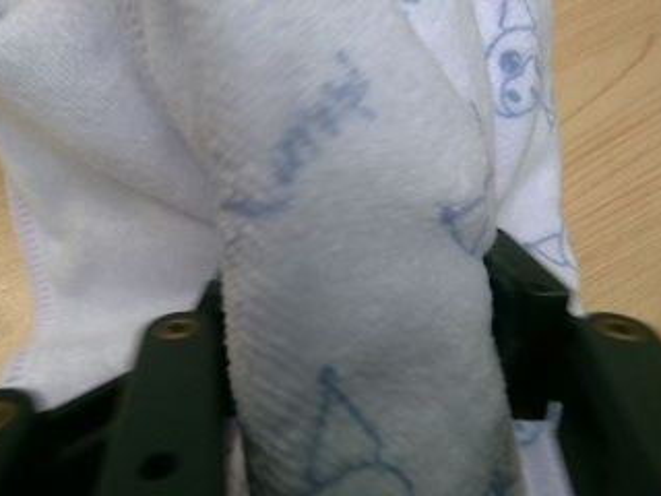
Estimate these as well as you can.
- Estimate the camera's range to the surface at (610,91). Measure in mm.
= 191
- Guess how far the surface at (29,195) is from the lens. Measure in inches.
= 4.6
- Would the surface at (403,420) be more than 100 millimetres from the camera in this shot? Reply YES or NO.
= NO
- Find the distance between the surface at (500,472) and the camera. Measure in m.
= 0.068
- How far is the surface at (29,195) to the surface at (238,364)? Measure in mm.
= 88
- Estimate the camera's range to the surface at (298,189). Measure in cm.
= 6.2
